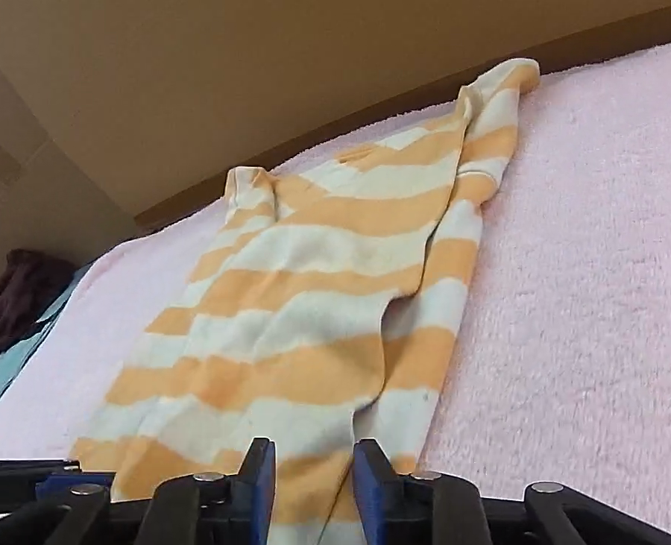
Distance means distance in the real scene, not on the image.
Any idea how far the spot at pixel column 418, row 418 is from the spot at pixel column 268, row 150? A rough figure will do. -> Approximately 0.38 m.
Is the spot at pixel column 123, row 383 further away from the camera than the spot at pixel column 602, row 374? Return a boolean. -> True
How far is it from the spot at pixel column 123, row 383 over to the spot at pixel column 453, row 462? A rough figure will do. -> Approximately 0.21 m.
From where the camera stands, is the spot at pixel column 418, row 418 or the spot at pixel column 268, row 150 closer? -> The spot at pixel column 418, row 418.
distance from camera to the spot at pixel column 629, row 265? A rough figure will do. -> Approximately 0.17 m.
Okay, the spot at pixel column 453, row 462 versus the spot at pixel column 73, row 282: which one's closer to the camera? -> The spot at pixel column 453, row 462.
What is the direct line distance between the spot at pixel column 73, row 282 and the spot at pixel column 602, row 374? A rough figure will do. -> Approximately 0.75 m.
